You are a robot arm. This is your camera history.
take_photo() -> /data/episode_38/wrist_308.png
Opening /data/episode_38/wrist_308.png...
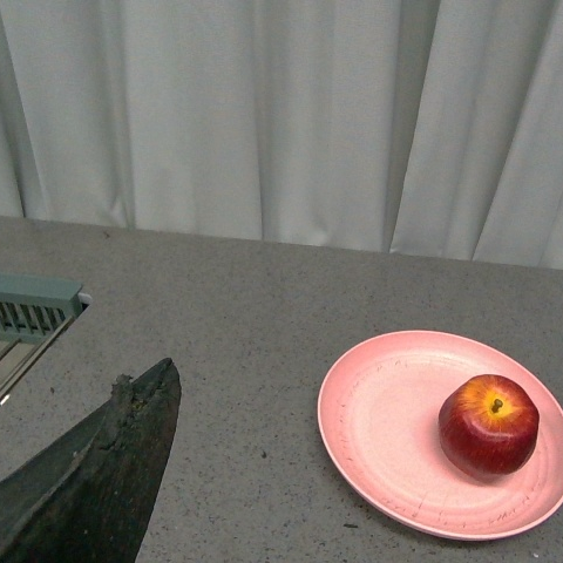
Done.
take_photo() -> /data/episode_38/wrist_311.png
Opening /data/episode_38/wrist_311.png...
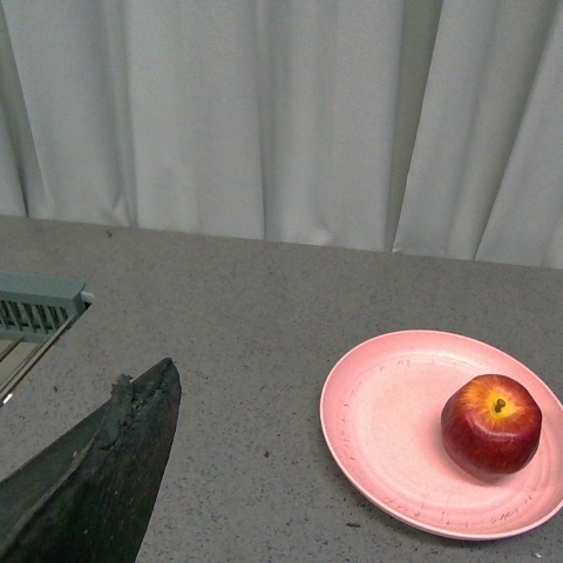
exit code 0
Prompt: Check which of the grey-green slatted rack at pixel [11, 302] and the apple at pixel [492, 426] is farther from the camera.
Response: The grey-green slatted rack.

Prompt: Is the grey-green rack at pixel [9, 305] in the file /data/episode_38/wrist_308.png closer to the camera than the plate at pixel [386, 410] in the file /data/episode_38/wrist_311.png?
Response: No.

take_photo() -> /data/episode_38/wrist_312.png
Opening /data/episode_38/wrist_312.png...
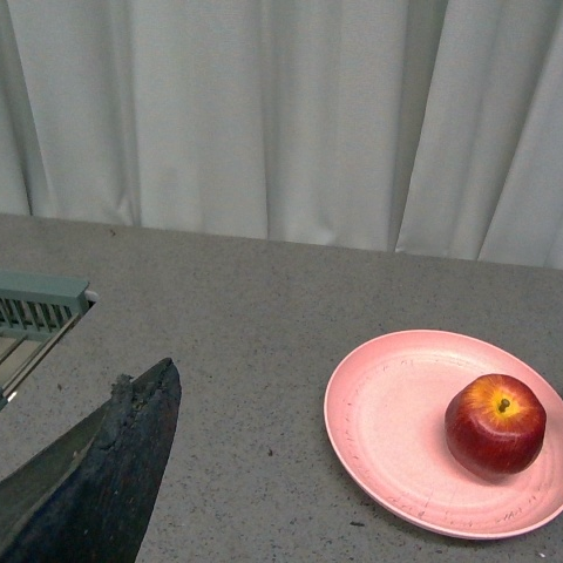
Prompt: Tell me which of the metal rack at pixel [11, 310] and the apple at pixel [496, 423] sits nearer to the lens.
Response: The apple.

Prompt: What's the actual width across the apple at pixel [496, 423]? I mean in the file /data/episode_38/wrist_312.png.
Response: 0.082 meters.

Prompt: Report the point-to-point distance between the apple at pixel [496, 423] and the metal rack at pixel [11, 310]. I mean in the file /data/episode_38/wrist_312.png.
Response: 0.629 meters.

